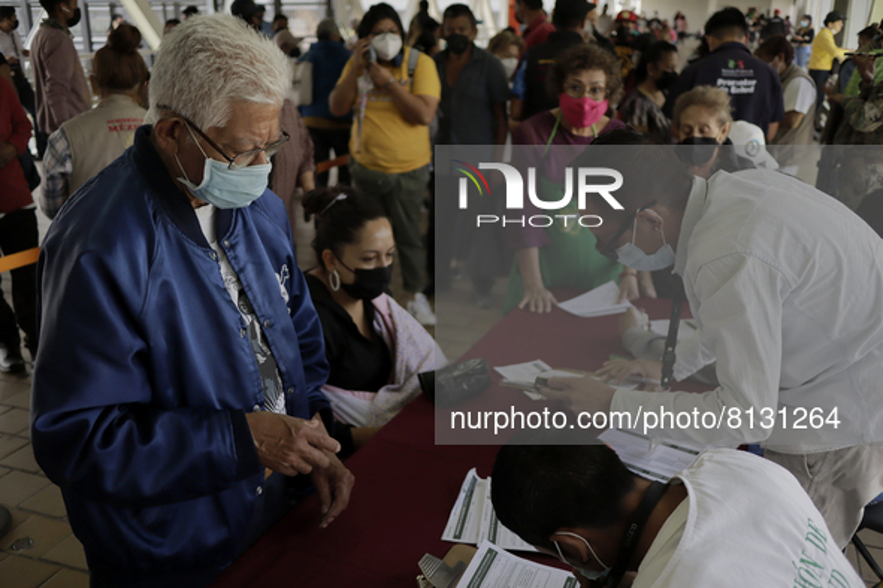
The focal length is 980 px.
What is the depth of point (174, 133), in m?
1.654
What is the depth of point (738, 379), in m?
1.732
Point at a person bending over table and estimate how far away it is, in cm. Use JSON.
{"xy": [564, 129], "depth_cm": 322.6}
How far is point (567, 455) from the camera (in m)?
1.670
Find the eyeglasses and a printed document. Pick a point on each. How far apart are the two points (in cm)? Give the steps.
Eyeglasses: at (238, 157), depth ~ 166.0 cm
Printed document: at (478, 518), depth ~ 192.4 cm
Gap across the image ~ 79.1 cm
Depth gap = 192.4 - 166.0 = 26.4 cm
Distance = sqrt(gap across the image**2 + depth gap**2) = sqrt(79.1**2 + 26.4**2) = 83.4 cm
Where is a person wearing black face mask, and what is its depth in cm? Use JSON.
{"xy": [363, 315], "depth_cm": 273.0}
